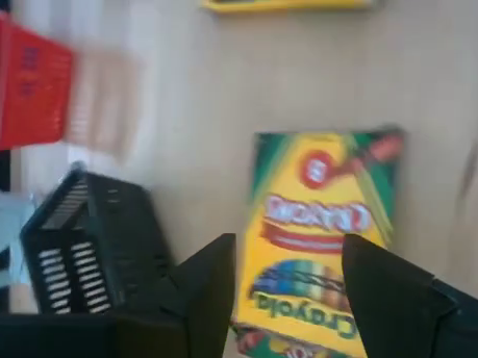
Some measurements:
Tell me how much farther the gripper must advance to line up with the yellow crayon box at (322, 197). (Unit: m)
0.046 m

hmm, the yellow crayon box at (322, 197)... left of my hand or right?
Right

